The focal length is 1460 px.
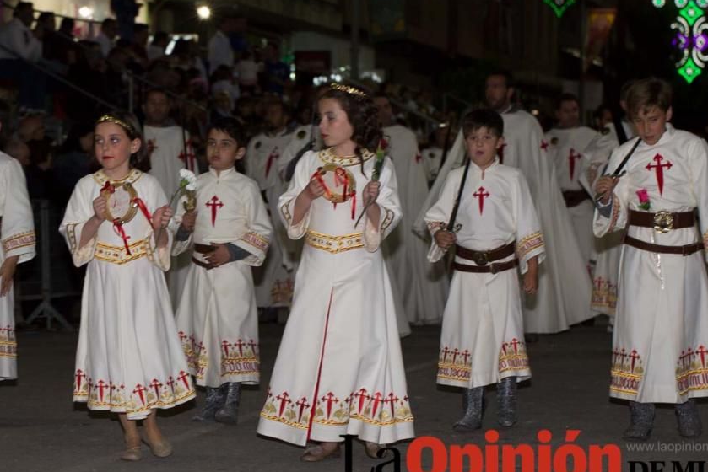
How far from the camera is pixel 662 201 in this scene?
8381 millimetres

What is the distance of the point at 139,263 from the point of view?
25.5 ft

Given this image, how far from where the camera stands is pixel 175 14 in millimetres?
27341

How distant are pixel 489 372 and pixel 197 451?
188 centimetres

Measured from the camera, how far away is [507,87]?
12.5 m

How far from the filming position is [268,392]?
307 inches

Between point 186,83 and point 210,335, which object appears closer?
point 210,335

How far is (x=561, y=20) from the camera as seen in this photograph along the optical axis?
54930 mm

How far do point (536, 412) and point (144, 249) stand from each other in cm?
291

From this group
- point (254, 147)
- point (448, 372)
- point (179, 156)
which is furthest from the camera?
point (254, 147)

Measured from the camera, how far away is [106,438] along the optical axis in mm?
8419

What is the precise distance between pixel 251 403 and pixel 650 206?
9.98 feet

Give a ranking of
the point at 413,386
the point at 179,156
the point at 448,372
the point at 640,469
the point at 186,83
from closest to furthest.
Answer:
the point at 640,469
the point at 448,372
the point at 413,386
the point at 179,156
the point at 186,83

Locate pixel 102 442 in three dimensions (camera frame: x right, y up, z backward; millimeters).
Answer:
(-1418, -1168, -8286)

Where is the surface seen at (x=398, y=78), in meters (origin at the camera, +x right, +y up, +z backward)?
(1.17, 4.11, -38.22)

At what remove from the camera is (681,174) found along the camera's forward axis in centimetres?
837

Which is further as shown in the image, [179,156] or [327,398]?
[179,156]

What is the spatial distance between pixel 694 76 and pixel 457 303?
4008 cm

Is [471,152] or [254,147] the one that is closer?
[471,152]

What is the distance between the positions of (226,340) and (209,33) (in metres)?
18.5

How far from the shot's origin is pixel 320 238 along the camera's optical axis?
7.80 metres

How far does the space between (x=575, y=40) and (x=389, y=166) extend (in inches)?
1916

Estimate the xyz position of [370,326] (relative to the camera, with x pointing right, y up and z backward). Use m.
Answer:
(0.09, -0.48, -7.77)
